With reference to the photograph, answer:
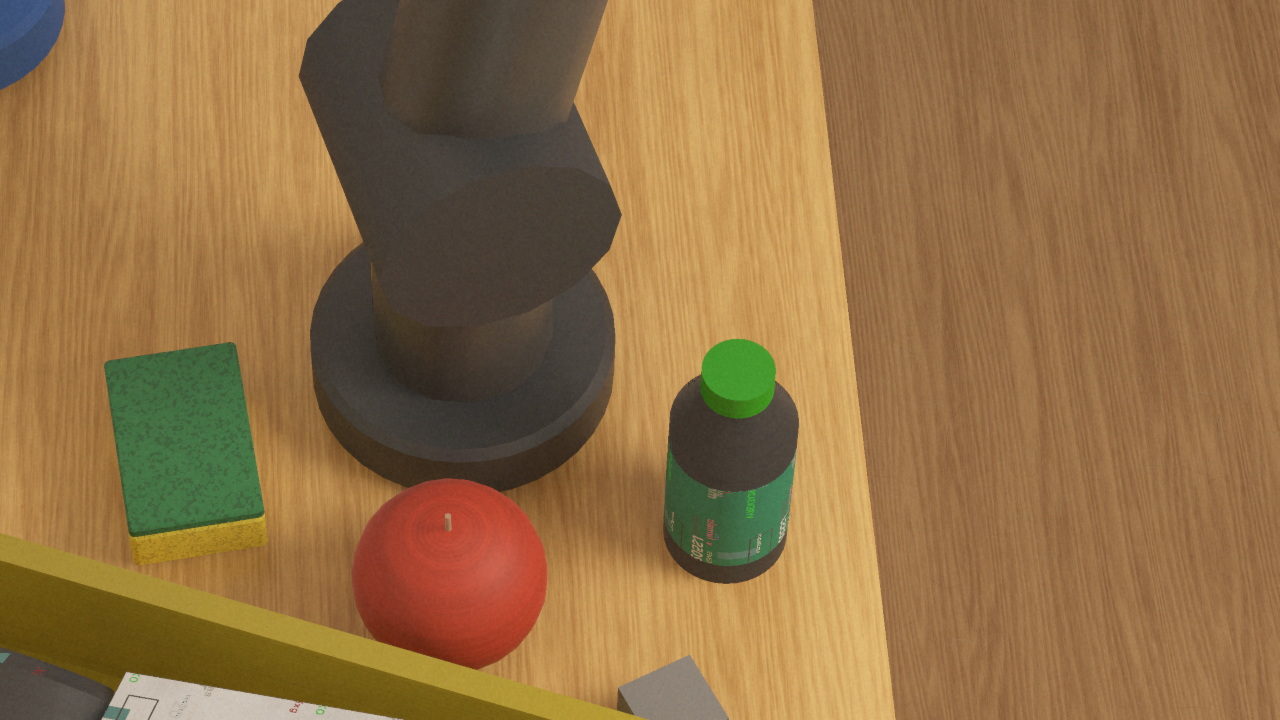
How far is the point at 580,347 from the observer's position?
1609mm

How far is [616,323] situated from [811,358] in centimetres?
8.8

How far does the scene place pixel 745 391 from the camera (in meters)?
1.492

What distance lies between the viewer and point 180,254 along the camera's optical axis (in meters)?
1.674

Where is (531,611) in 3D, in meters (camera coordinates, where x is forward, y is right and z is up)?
(1.525, -0.044, -0.103)

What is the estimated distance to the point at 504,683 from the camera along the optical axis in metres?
1.470

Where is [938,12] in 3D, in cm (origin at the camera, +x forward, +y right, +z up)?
(256.6, 20.5, 23.9)

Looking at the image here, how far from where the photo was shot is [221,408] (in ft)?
5.225

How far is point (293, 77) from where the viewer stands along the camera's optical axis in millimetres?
1732

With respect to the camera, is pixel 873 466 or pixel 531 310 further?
pixel 873 466

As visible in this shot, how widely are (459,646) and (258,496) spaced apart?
12.0cm

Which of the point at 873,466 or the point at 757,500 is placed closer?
the point at 757,500

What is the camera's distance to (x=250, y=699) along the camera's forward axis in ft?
4.689

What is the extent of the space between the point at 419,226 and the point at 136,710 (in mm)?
215

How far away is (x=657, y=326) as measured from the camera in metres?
1.659

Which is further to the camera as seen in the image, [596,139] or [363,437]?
[596,139]

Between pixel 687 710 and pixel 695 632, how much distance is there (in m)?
0.065

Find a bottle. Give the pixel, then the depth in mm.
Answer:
[730,466], 1512 mm
